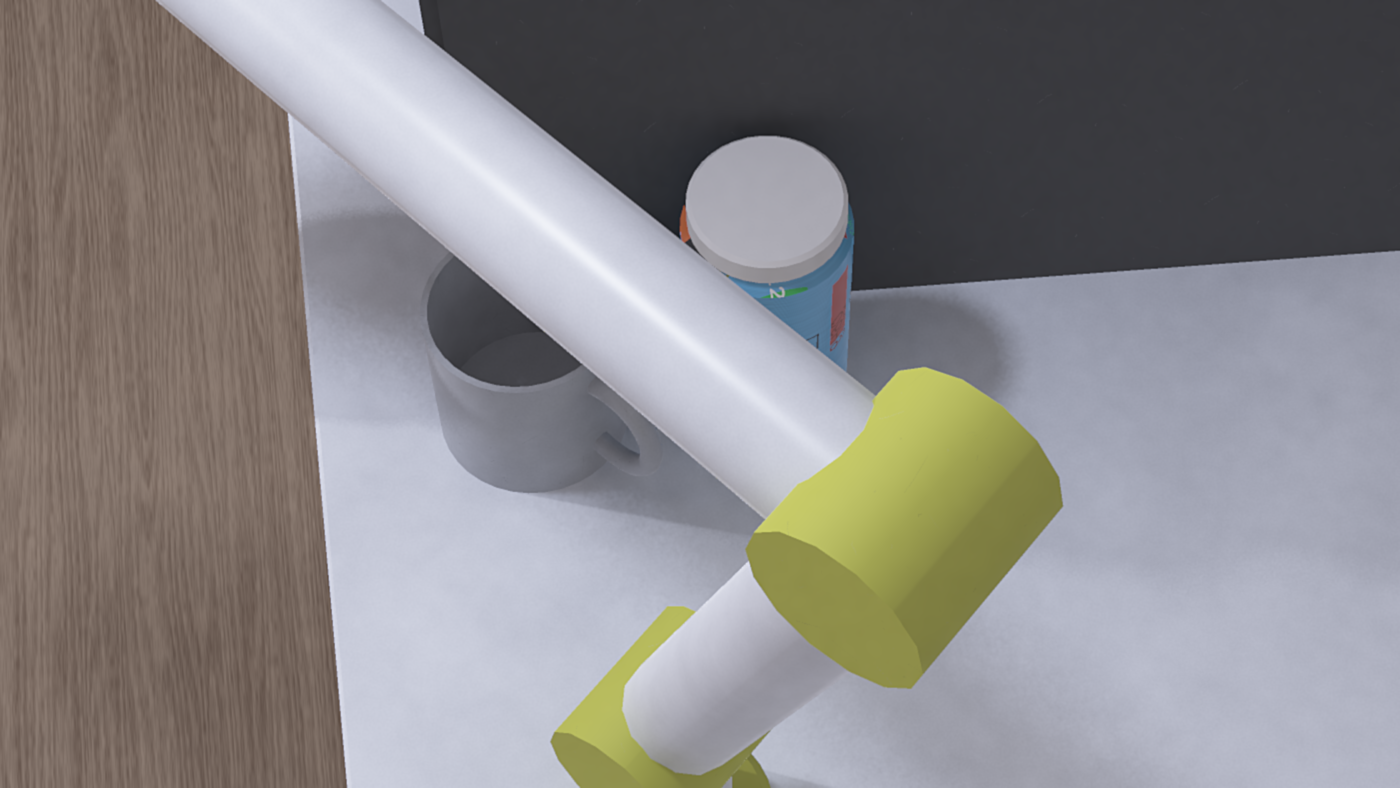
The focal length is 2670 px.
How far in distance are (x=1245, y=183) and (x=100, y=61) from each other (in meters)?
1.339

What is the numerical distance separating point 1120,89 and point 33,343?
1234 mm

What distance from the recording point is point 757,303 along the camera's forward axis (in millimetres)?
788

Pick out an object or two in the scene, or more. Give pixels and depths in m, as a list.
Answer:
- mug (527, 419): 1.149 m

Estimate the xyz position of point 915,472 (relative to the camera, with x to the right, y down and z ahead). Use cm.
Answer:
(5.9, 2.1, 72.9)

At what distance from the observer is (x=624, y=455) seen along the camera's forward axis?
1.182m

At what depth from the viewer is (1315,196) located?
1.219 m

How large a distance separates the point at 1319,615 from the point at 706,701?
1.247ft

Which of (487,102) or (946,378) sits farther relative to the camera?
(487,102)

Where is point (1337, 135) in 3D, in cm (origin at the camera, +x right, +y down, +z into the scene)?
(28.2, -11.4, 118.0)

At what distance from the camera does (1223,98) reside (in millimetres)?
1151

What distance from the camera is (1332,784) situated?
3.686 ft

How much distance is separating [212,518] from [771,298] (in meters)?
1.036

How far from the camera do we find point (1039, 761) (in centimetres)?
113.1

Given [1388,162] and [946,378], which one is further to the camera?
[1388,162]

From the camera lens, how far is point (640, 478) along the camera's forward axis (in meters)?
1.207

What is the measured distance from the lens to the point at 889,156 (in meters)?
1.168

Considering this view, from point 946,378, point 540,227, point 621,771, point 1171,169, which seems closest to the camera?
point 946,378
